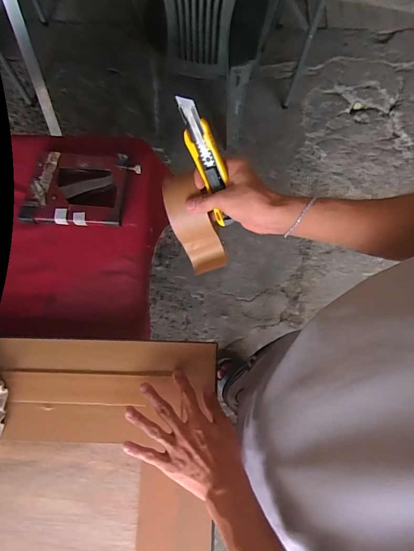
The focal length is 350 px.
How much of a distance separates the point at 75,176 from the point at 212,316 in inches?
32.81

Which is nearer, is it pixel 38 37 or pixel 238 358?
pixel 238 358

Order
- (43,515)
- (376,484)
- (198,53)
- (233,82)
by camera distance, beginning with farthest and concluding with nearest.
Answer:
(233,82) > (198,53) > (43,515) > (376,484)

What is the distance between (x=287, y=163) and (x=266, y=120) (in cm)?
22.2

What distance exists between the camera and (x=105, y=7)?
5.659ft

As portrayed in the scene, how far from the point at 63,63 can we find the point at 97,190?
1.332 metres

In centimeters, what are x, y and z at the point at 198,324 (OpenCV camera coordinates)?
(-3.3, 18.5, 130.2)

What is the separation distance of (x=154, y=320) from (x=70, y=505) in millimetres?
845

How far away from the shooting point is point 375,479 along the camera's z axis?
0.215 metres

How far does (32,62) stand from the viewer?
111.4 cm

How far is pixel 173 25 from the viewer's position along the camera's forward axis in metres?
0.990

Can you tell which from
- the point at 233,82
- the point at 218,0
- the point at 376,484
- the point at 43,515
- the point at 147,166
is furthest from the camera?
the point at 233,82

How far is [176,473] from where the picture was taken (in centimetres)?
41.5

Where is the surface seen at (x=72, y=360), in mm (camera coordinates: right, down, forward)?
(-195, 123, 501)

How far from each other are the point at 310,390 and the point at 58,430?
13.87 inches

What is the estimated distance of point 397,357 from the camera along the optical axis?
0.746 feet

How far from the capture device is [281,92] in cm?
159.4

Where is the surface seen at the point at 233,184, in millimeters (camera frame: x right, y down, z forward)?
(31, -105, 399)

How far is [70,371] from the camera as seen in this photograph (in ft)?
1.632

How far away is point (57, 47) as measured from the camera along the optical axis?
171.7 cm

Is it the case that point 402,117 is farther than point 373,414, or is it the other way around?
point 402,117

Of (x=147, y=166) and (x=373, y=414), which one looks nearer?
(x=373, y=414)

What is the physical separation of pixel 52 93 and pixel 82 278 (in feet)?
4.340
